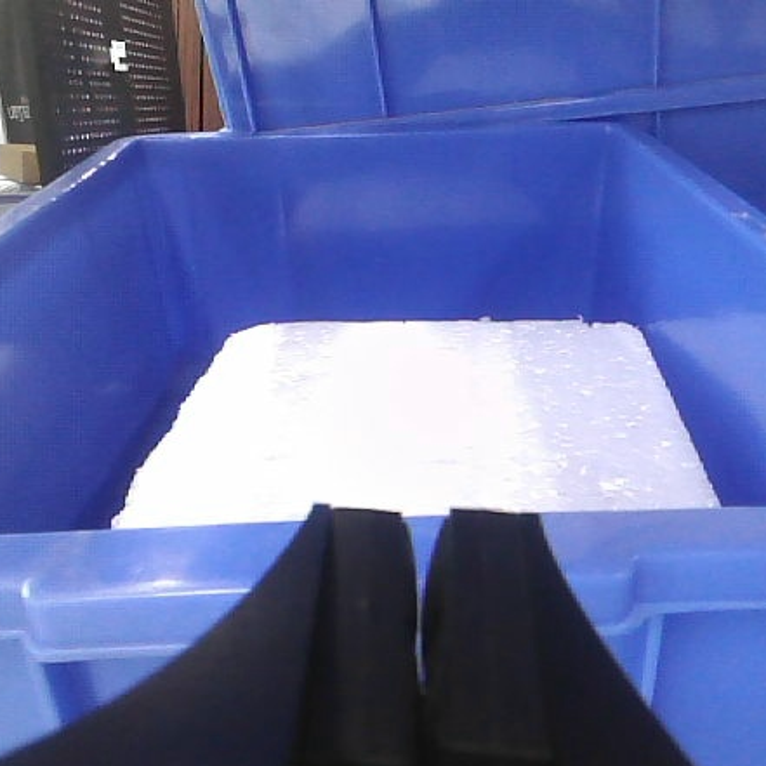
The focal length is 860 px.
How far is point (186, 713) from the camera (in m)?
0.071
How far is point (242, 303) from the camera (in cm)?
66.9
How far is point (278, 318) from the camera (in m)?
0.657
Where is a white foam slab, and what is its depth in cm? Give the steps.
Pixel: (417, 417)
Endpoints: (172, 427), (676, 409)
Span in pixels = sqrt((676 - 172)^2 + (427 - 409)^2) = 504 px
Real span: about 24.9 cm
Depth = focal length * real span / span in pixels = 860 * 24.9 / 504 = 42.5 cm
